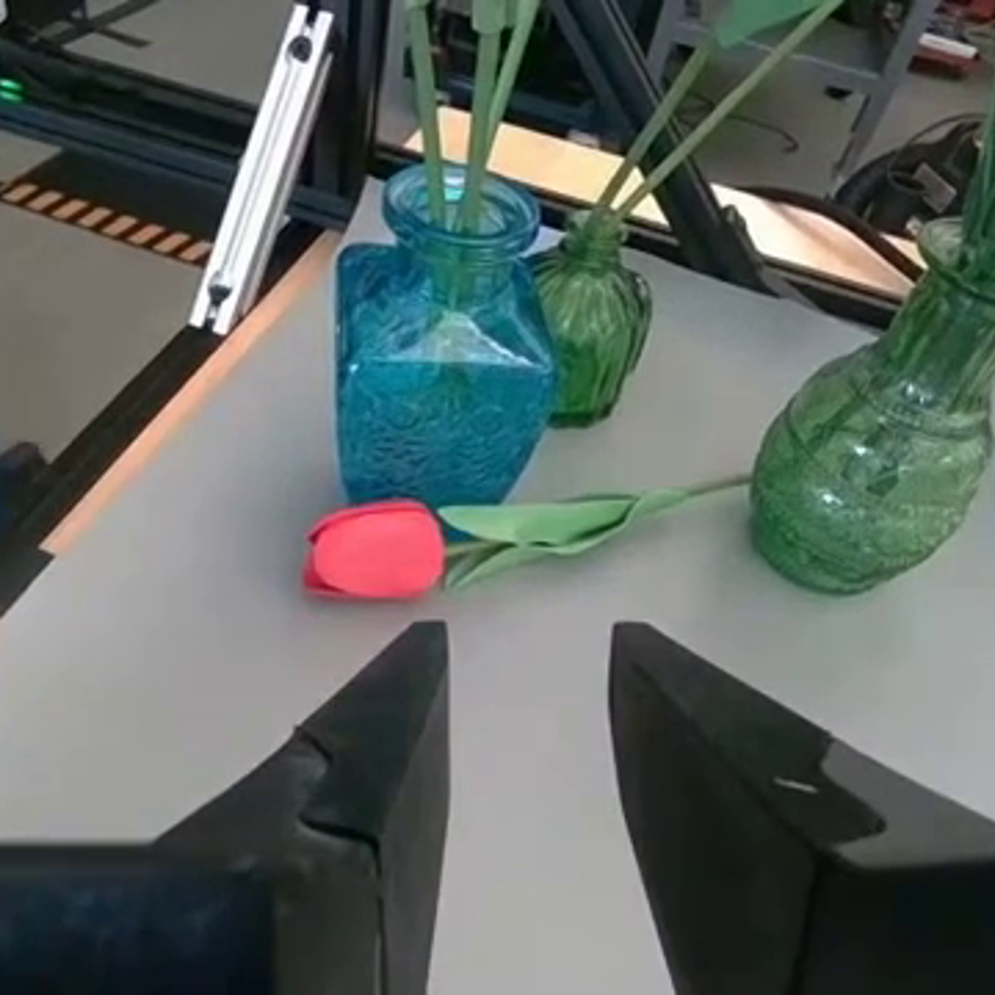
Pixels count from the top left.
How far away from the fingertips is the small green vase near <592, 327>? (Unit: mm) About 275 millimeters.
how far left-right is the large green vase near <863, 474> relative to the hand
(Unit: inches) Should be 5.1 inches to the right.
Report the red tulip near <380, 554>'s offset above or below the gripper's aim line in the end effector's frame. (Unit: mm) It's 61 millimeters down.
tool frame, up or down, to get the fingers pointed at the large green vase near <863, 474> It's down.
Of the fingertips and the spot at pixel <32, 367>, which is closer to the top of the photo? The spot at pixel <32, 367> is nearer the top of the photo than the fingertips.
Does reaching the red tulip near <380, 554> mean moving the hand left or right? Looks like left.
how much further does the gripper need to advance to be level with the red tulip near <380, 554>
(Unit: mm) Around 168 millimeters to go.
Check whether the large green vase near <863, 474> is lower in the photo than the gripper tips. No.
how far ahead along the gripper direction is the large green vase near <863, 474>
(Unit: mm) Around 192 millimeters forward.
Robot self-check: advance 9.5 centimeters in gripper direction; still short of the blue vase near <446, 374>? Yes.
